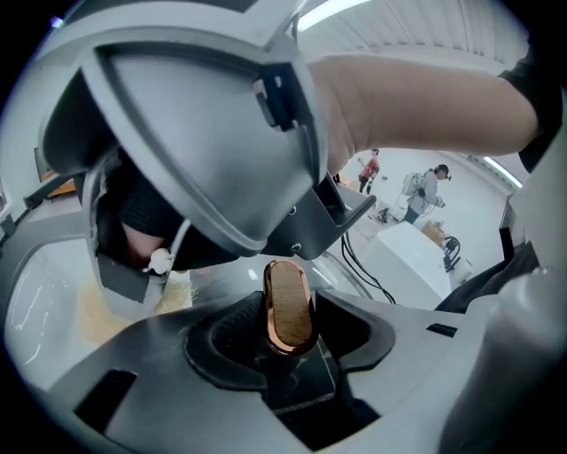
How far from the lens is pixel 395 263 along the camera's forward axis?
0.75 m

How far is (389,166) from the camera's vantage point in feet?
12.06

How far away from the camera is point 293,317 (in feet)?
0.27

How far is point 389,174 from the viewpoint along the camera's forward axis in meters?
3.74

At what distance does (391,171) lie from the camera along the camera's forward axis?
144.28 inches

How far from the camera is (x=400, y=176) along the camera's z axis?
11.358ft

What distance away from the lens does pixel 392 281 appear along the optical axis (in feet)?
2.52
